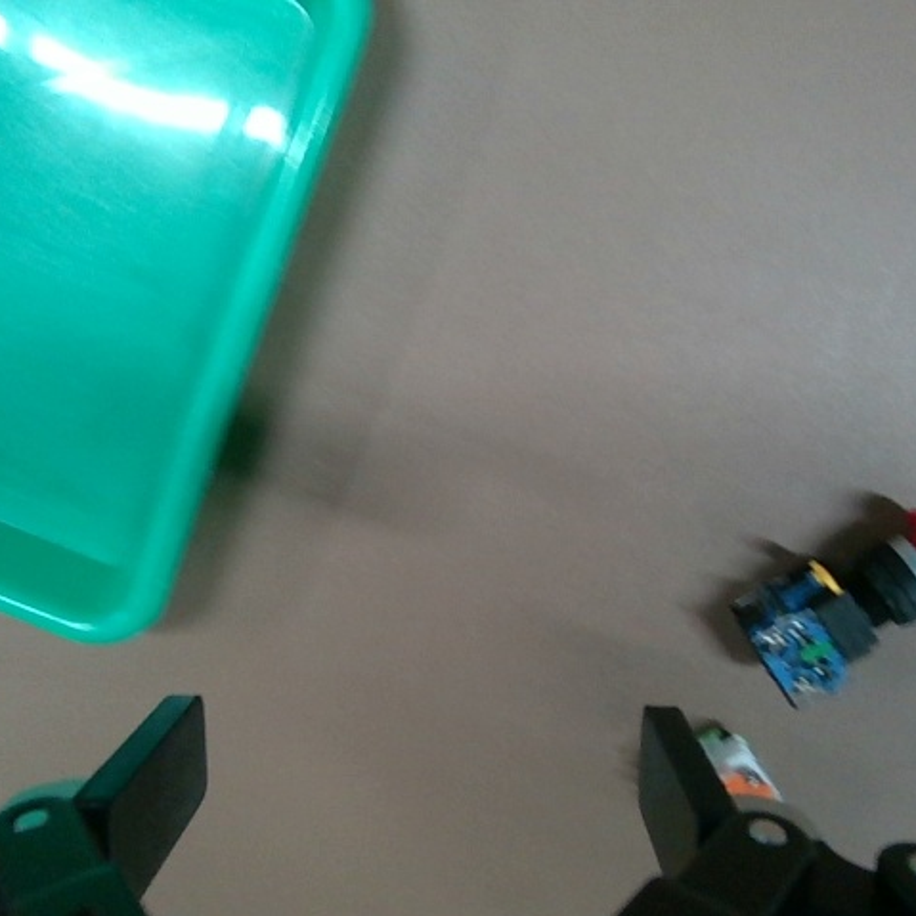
Is the tray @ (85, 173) on the left or right of the gripper as seen in the photo? Tell me briefly.
Confirmed: left.
Tool tip moves 20 cm along its heading. Still short of the tray afterwards? (yes/no)
No.
What vertical correction in the tool frame aligns the tool tip with the tray? Tell me briefly.
I'd say 15.4 cm up.
